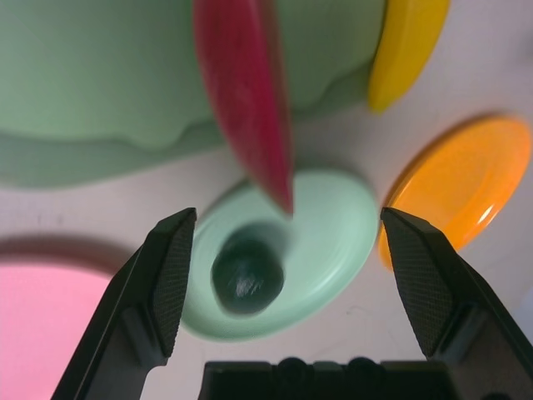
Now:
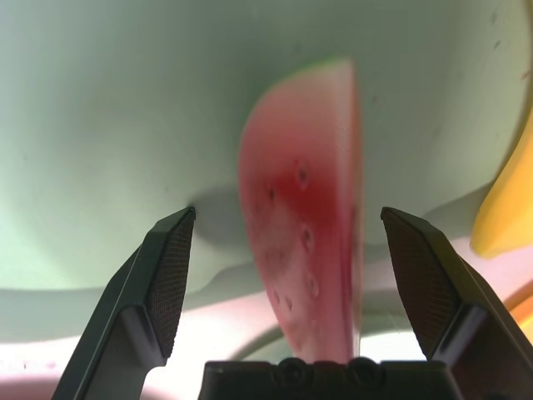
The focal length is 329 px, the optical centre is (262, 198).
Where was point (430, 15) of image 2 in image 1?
out of view
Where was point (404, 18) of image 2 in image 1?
out of view
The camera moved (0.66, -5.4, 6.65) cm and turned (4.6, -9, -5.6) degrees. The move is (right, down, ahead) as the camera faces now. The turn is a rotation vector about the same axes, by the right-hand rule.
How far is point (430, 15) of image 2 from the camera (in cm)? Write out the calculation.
Same point in image 1: out of view, so can't triangulate
Depth: about 10.4 cm
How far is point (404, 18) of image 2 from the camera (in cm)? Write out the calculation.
Same point in image 1: out of view, so can't triangulate
Depth: about 10.3 cm
